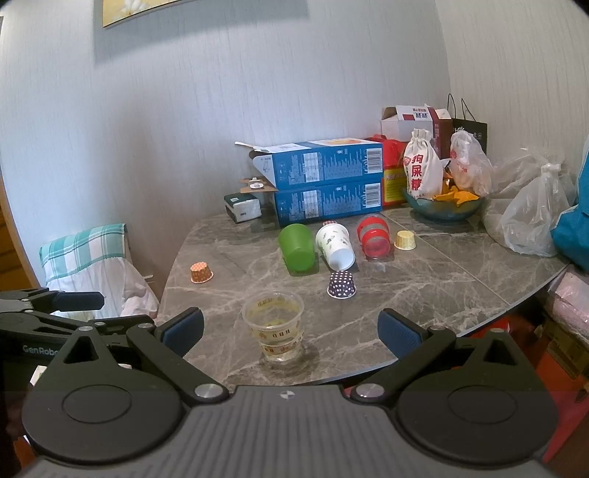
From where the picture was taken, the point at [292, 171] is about 69.1 centimetres away.
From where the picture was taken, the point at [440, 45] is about 82.0 centimetres away.
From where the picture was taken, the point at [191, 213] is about 93.8 centimetres away.
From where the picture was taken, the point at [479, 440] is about 3.3 centimetres away.
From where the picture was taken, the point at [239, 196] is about 89.4 centimetres away.
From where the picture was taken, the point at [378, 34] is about 78.2 centimetres away.
